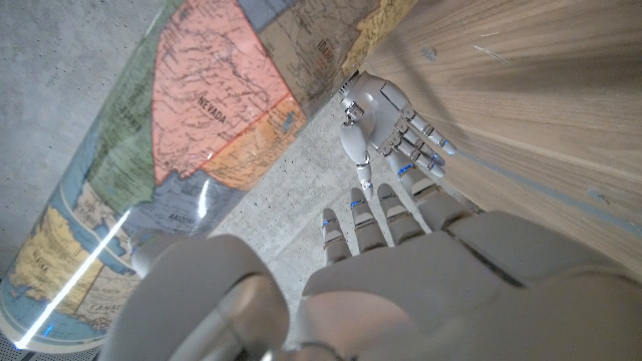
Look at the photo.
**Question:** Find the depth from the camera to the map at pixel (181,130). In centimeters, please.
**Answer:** 13.4

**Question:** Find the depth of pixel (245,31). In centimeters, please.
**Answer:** 11.8

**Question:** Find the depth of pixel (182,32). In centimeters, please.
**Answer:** 12.0

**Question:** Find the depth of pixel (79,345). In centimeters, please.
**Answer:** 20.2

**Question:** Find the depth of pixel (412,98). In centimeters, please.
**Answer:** 46.5

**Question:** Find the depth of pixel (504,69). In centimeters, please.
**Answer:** 20.8

